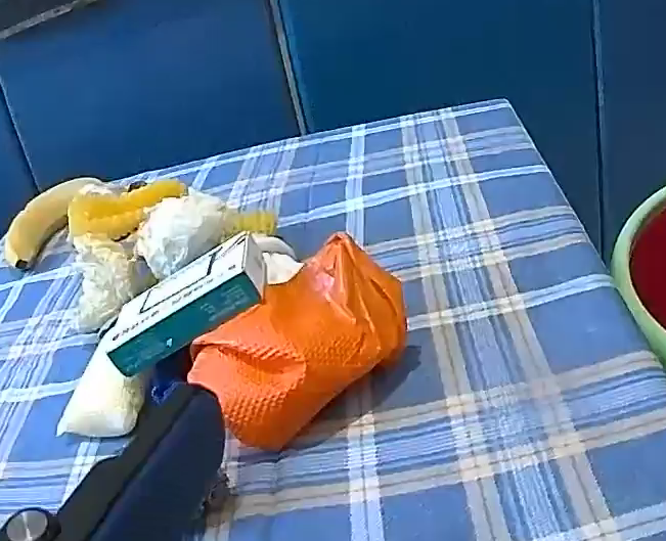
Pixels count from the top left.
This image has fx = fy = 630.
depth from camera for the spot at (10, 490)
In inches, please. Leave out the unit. 12.1
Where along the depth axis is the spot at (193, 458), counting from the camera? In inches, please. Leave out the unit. 4.2
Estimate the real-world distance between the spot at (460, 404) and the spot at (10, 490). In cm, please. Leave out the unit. 25.4
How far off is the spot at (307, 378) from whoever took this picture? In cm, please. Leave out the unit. 27.4
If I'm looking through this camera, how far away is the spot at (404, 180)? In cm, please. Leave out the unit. 49.0
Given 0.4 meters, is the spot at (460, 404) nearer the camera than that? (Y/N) Y.
